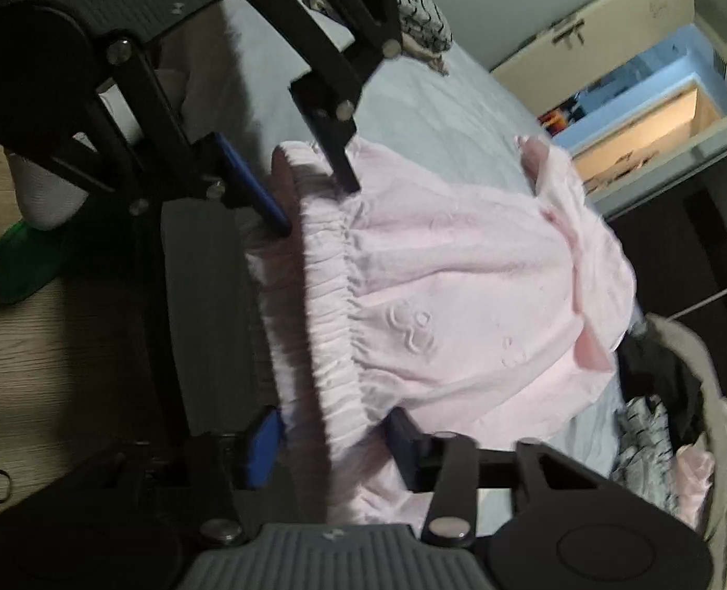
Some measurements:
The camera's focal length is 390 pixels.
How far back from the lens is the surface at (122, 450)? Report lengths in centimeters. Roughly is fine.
7
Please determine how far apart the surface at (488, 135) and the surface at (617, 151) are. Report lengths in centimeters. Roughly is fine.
402
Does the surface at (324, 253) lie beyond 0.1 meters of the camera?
yes
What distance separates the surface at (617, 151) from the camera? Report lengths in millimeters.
3319
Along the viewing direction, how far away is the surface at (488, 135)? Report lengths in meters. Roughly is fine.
0.52
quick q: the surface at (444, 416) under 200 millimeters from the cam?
yes
